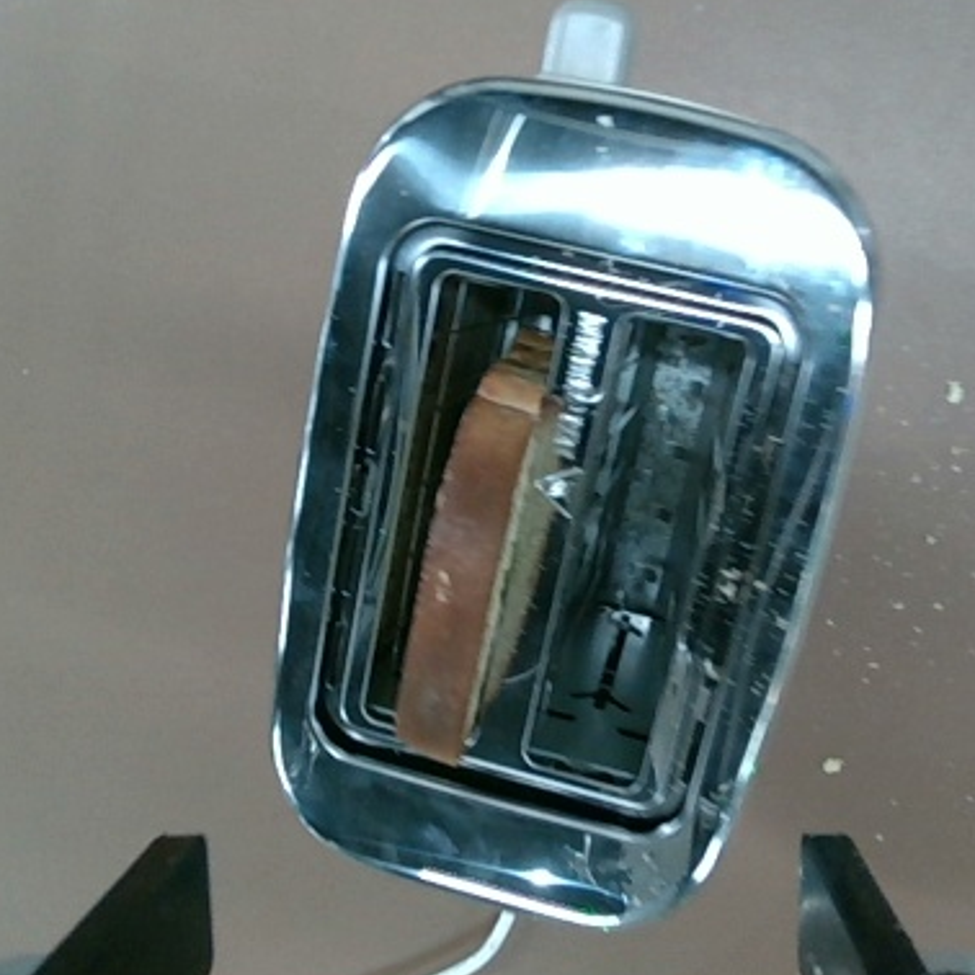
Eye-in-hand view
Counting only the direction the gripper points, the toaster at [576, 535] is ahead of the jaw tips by 13.6 cm.
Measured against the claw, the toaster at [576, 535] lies right.
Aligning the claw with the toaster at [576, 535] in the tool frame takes 1.2 cm to the right and 3.4 cm up.
